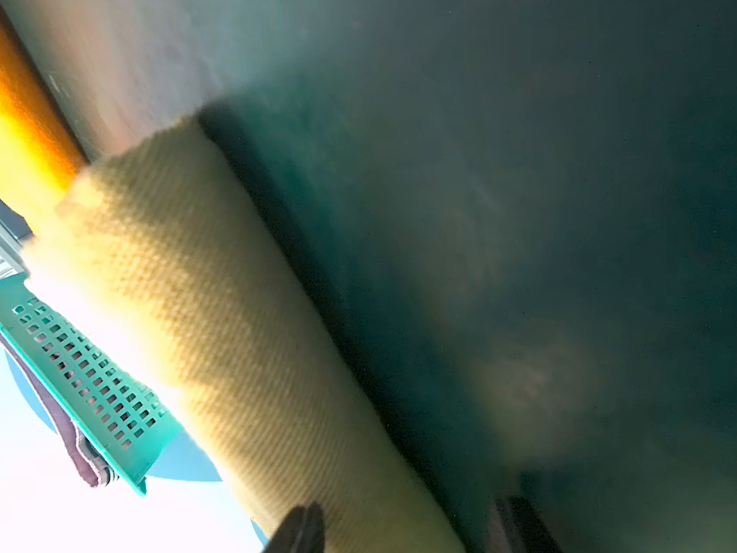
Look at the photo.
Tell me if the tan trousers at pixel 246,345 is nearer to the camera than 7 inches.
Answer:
yes
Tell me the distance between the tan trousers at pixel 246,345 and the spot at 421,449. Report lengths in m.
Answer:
0.049 meters
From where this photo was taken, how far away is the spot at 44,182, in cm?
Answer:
23.6 centimeters
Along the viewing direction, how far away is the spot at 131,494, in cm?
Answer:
85.5 centimeters
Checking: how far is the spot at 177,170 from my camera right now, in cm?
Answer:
9.3 centimeters
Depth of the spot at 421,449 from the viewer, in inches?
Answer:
4.5 inches
